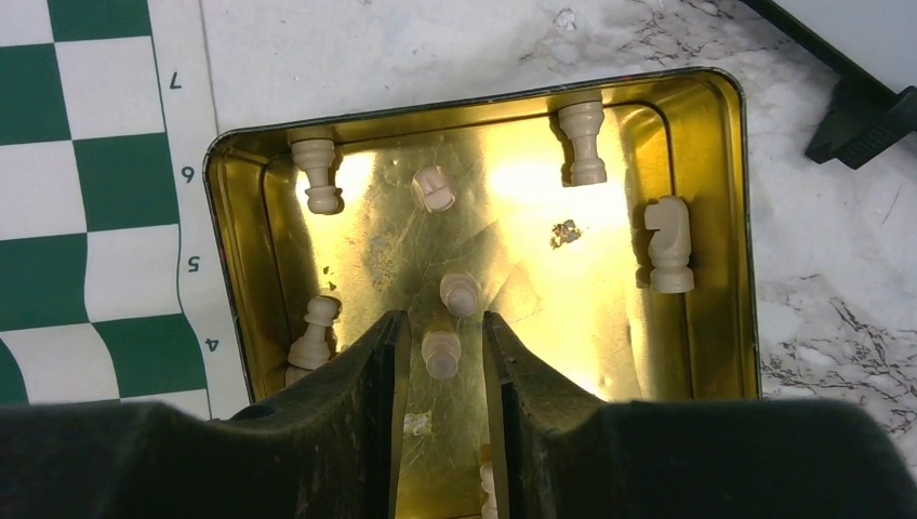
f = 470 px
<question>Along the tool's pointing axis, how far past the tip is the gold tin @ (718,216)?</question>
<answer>3.8 centimetres.</answer>
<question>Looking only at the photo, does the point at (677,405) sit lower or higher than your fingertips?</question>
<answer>Lower.</answer>
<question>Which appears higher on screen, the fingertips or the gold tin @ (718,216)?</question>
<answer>The gold tin @ (718,216).</answer>
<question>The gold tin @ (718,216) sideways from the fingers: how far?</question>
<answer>Right 9.7 centimetres.</answer>
